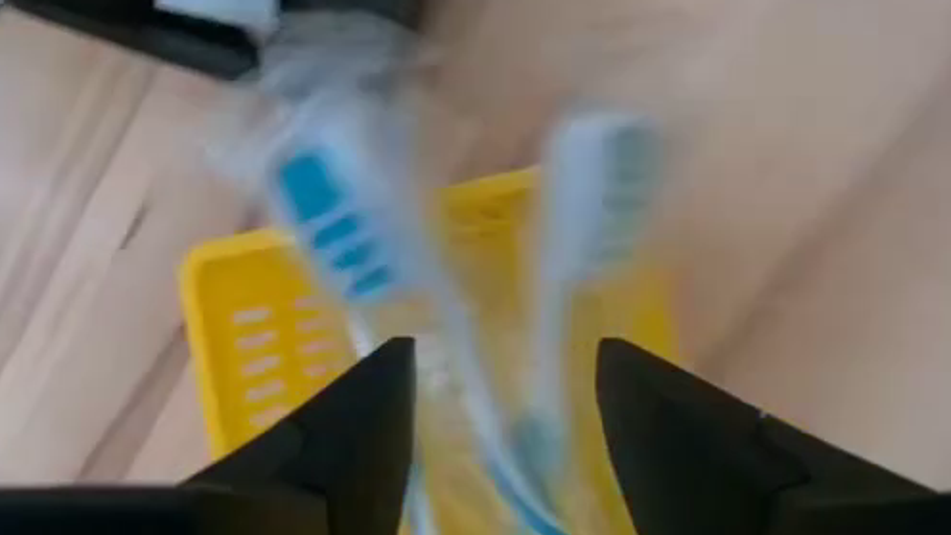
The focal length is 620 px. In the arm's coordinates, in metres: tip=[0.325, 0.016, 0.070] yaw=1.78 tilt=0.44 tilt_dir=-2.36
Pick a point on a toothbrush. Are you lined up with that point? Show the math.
Toothbrush: at (344, 202)
Going straight down, the gripper lands at: (556, 329)
Error right in the picture: about -0.035 m
Error up in the picture: about 0.032 m
Picture right, in the arm's axes = (cos(yaw), sin(yaw)) = (cos(1.78), sin(1.78)) = (-0.208, 0.978)
Picture up, in the arm's axes = (-sin(yaw), cos(yaw)) = (-0.978, -0.208)
Move = error right * picture right + error up * picture up = -0.035 * (-0.208, 0.978) + 0.032 * (-0.978, -0.208) = (-0.024, -0.041) m
New position = tip + move = (0.325, 0.016) + (-0.024, -0.041) = (0.301, -0.025) m
Length of the move = sqrt((-0.024)^2 + (-0.041)^2) = 0.048 m
Lined up (within 0.02 m)? 0.048 >= 0.02, so no
